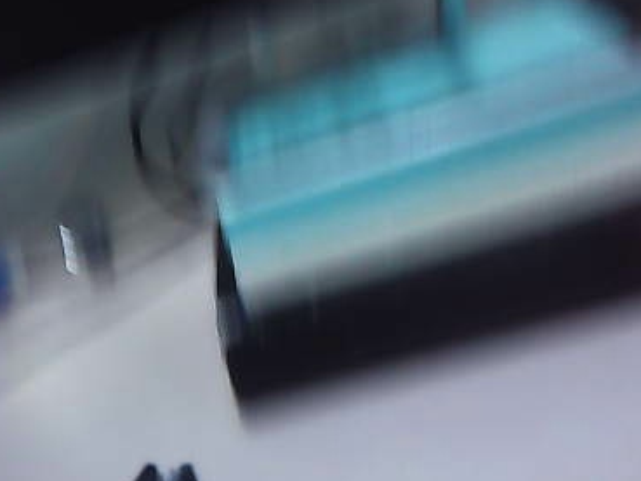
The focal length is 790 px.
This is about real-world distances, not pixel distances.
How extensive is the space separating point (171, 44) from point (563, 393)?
281mm

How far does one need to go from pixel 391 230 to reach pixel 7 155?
36.4cm

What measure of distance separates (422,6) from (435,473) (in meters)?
0.363

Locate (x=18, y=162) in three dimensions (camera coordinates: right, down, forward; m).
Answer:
(-0.256, -0.065, 0.646)

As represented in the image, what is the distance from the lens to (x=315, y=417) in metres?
0.445

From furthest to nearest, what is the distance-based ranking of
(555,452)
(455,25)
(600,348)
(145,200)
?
1. (145,200)
2. (455,25)
3. (600,348)
4. (555,452)

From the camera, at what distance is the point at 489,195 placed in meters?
0.448

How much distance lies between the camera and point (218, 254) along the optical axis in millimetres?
514

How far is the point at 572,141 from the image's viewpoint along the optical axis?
44.3 centimetres

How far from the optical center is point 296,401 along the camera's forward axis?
451 millimetres

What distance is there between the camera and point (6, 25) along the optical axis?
43.2 centimetres

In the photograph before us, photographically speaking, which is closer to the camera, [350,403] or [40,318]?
[350,403]

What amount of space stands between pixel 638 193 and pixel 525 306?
8.7 centimetres

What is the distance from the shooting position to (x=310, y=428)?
0.439 metres

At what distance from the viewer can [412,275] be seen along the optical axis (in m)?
0.445

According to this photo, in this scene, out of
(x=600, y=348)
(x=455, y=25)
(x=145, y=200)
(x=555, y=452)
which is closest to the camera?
(x=555, y=452)

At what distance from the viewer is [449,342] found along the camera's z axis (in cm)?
44.1

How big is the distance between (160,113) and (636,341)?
392 millimetres

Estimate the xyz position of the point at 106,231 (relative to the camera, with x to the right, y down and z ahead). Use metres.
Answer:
(-0.190, -0.007, 0.690)

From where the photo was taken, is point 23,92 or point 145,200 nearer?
point 23,92

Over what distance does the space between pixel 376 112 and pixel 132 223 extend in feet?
0.906

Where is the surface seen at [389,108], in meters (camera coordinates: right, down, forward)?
(0.045, -0.086, 0.515)

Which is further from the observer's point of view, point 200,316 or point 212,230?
point 212,230
